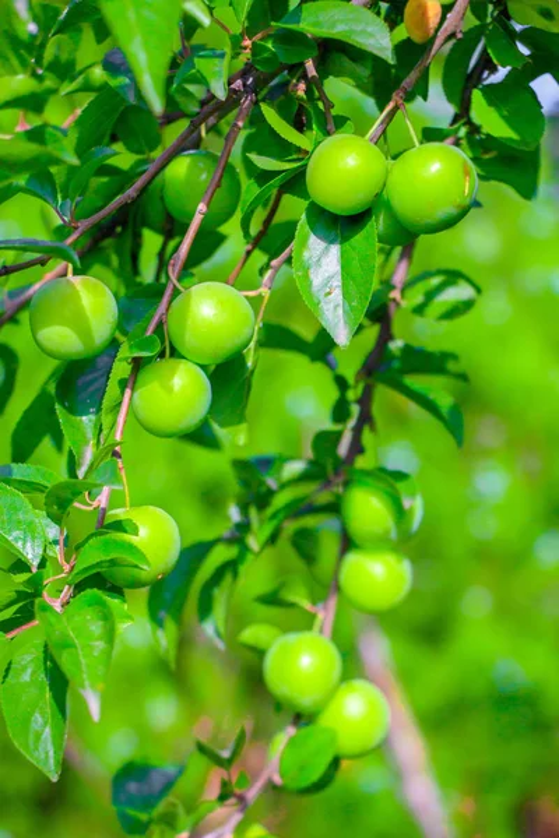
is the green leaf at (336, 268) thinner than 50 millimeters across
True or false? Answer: True
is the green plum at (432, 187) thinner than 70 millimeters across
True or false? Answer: True
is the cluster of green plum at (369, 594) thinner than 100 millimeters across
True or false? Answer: True
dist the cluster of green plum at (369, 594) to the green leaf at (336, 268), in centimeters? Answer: I'd say 21 centimeters.
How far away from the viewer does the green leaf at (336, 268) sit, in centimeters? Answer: Roughly 48 centimeters from the viewpoint.
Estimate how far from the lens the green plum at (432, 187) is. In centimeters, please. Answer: About 46 centimeters from the camera.
